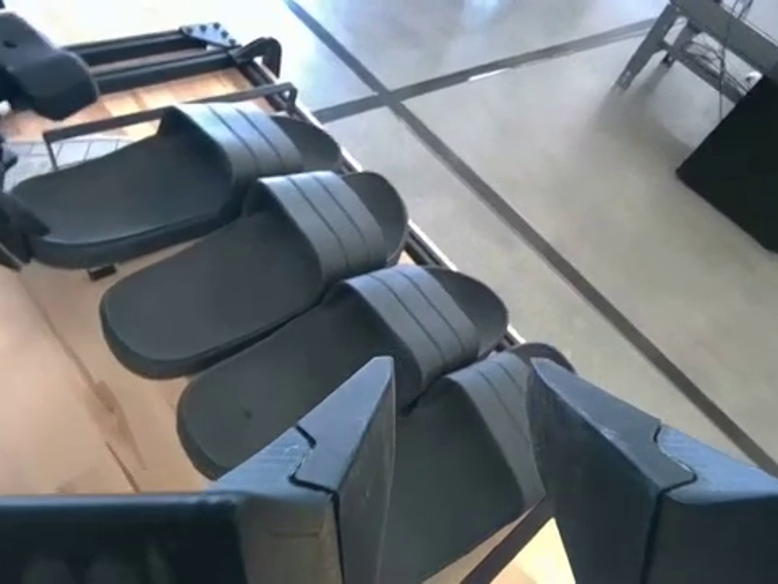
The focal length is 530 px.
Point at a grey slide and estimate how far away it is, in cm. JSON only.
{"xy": [146, 197], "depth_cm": 37.1}
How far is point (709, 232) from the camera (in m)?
2.328
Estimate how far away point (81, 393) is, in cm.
44.3
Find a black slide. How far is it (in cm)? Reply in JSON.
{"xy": [201, 305], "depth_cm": 33.3}
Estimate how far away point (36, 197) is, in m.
0.343
